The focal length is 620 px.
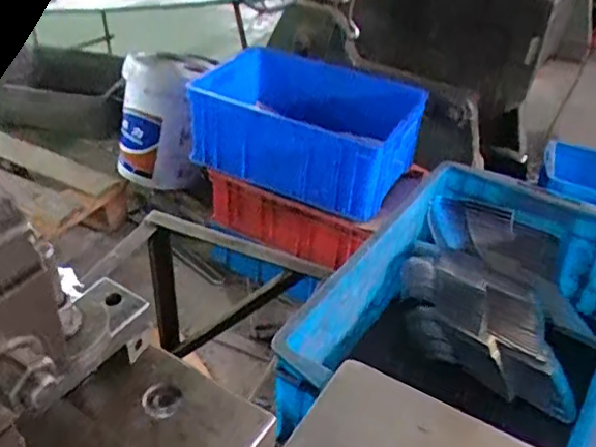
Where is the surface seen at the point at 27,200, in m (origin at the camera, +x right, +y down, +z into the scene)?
(-0.715, -0.061, 1.644)

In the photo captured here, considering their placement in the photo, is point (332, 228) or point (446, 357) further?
point (332, 228)

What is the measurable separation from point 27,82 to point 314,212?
1.372m

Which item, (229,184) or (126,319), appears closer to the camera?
(126,319)

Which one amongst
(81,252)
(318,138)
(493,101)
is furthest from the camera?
(493,101)

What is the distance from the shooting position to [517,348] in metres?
0.762

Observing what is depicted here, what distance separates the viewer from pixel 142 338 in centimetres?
50.7

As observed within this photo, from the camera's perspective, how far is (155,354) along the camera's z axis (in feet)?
1.688

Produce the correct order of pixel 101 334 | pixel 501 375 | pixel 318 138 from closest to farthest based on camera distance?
1. pixel 101 334
2. pixel 501 375
3. pixel 318 138

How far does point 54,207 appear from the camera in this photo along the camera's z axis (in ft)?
5.462

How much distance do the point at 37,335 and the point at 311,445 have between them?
308 millimetres

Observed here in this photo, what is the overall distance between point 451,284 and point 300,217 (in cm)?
69.3

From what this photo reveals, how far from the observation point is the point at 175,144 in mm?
1859

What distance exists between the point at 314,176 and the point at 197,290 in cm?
47.7

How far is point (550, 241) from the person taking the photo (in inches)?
33.31

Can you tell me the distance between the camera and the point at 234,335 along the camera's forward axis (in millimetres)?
1520

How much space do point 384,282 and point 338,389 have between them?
269 mm

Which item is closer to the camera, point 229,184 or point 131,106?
point 229,184

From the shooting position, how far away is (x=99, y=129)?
2192 millimetres

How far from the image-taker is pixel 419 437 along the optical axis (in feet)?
1.769

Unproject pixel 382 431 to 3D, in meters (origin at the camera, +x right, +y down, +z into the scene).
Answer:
(0.074, 0.182, 0.543)

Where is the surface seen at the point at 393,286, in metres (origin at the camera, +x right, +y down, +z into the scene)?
(0.125, 0.081, 0.810)

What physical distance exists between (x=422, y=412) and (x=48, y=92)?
6.726 feet
